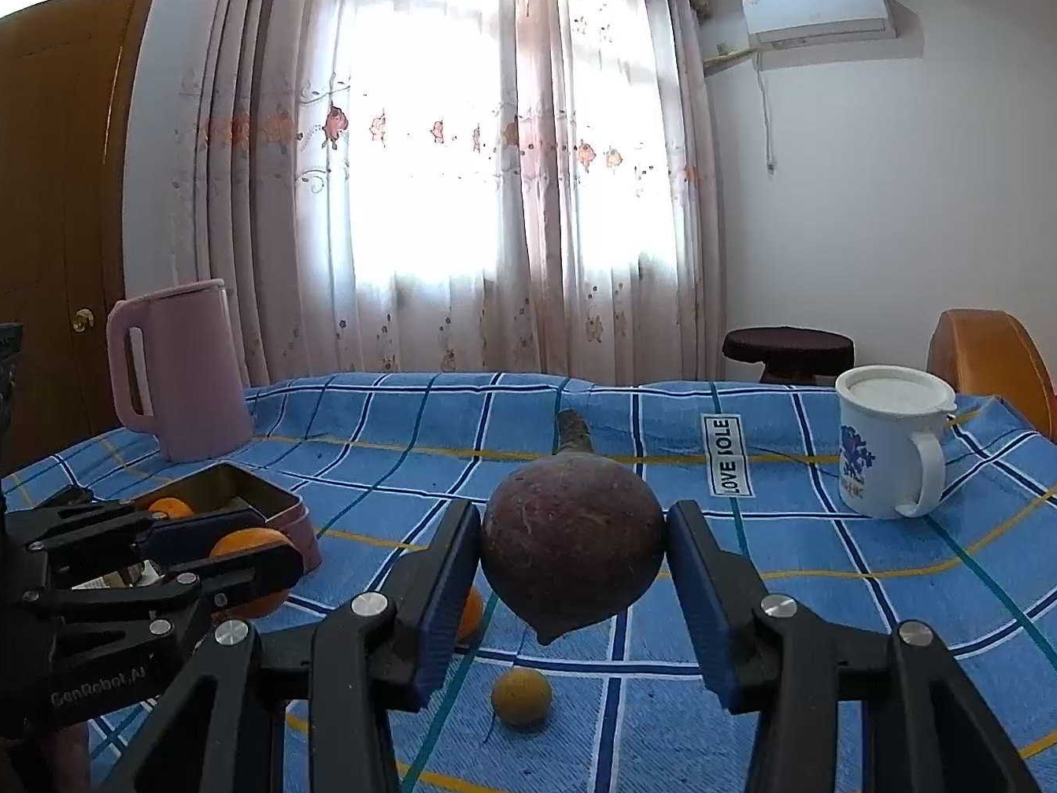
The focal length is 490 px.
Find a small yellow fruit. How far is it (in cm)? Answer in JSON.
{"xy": [522, 691], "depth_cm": 17.4}
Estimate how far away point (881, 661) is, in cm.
6.1
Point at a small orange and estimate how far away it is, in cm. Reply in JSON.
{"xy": [247, 539], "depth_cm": 14.9}
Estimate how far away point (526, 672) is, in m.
0.184
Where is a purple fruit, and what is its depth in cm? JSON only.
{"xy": [574, 528], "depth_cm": 10.5}
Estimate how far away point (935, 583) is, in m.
0.216
